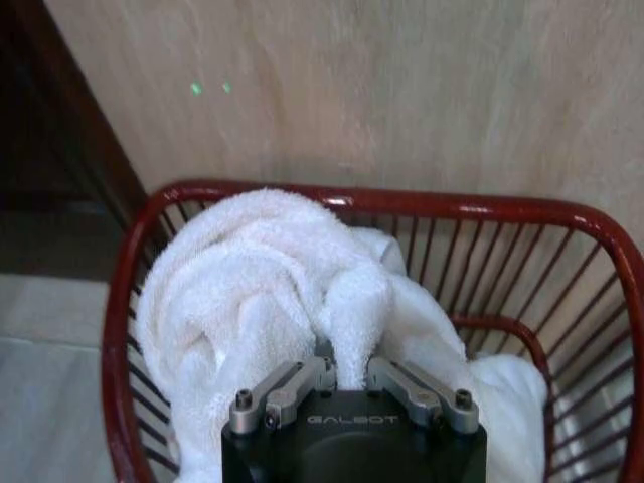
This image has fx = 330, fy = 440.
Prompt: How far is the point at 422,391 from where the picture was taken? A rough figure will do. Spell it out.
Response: One hundred thirty-three millimetres.

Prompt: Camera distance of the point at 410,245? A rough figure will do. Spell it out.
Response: Three hundred twenty-seven millimetres.

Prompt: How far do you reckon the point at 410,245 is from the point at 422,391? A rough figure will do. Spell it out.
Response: Two hundred four millimetres.

